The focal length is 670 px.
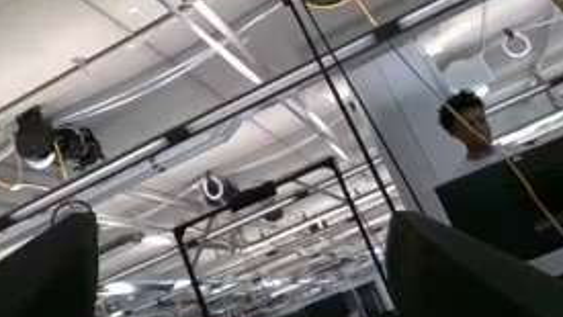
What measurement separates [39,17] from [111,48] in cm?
49.6

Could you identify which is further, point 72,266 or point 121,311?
point 121,311

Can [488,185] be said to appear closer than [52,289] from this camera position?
No

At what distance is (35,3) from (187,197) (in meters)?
2.312

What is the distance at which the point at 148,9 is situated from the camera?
3.245 meters

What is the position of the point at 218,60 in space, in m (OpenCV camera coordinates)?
(-0.384, -0.583, 3.913)

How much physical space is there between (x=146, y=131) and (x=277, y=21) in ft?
3.916

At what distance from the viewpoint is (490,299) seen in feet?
0.271

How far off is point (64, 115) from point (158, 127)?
2.437 ft

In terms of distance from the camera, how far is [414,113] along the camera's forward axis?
4016mm

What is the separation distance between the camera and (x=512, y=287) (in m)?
0.082

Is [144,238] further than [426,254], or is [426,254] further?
[144,238]

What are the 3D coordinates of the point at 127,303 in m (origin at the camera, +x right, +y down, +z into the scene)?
(-1.138, 1.072, 4.842)

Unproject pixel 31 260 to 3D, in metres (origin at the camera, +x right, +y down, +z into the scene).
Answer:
(-0.032, 0.013, 0.081)

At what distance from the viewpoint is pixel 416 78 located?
159.04 inches

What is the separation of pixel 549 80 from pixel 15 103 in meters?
3.625

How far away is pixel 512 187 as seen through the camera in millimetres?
2554

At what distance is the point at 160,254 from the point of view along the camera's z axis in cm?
501.1

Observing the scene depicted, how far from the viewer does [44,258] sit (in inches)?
3.23

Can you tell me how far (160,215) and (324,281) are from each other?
4.247 ft

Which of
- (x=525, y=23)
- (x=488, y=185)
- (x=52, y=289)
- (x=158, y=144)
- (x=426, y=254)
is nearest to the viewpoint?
(x=52, y=289)

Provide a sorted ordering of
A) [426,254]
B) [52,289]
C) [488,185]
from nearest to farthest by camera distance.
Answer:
1. [52,289]
2. [426,254]
3. [488,185]

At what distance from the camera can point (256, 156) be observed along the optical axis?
4.963 metres
